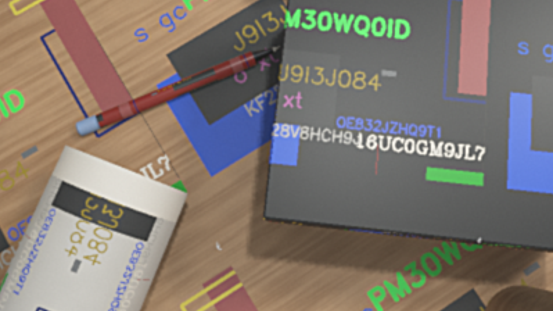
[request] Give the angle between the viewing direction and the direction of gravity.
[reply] 7°
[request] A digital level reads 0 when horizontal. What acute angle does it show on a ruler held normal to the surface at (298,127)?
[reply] 90°
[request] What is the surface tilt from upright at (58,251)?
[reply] 81°
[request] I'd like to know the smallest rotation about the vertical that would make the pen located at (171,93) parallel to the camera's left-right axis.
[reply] 23°
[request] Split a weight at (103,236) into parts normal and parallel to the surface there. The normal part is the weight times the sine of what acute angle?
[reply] 72°
